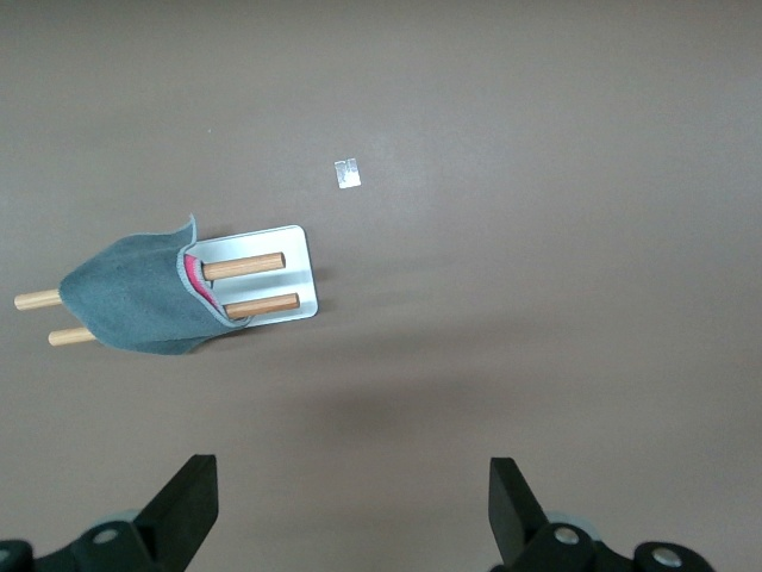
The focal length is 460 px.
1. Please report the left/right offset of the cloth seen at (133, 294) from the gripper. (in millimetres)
Close to 205 millimetres left.
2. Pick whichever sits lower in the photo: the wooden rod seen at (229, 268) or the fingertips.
The fingertips are lower in the photo.
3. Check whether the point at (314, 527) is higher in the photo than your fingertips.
No.
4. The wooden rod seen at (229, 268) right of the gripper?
no
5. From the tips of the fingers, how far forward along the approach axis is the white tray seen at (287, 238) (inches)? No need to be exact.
Estimated 15 inches.
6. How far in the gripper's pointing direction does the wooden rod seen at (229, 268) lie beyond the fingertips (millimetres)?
244 millimetres ahead.
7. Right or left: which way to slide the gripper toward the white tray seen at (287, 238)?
The white tray seen at (287, 238)? left.
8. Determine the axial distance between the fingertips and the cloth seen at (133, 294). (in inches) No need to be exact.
9 inches from the fingertips.
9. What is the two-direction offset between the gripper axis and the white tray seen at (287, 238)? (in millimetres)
You'd move 101 millimetres left and 90 millimetres up.
